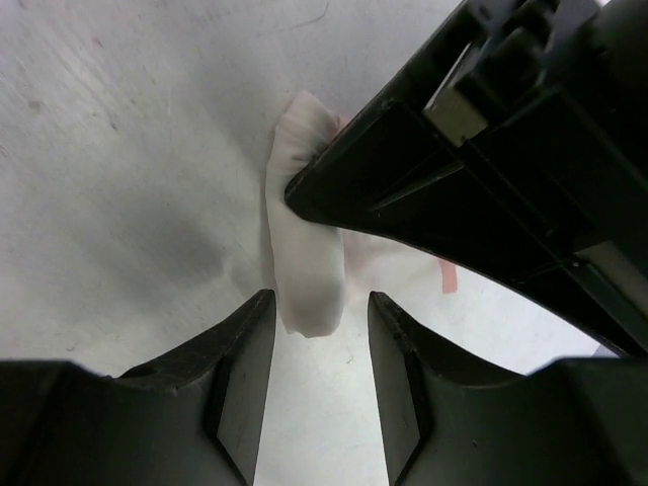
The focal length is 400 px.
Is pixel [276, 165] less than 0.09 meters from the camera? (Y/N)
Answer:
N
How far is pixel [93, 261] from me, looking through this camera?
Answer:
About 0.130 meters
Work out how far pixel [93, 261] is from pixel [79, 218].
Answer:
About 0.015 meters
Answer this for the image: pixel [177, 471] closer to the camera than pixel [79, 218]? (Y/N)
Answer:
Y
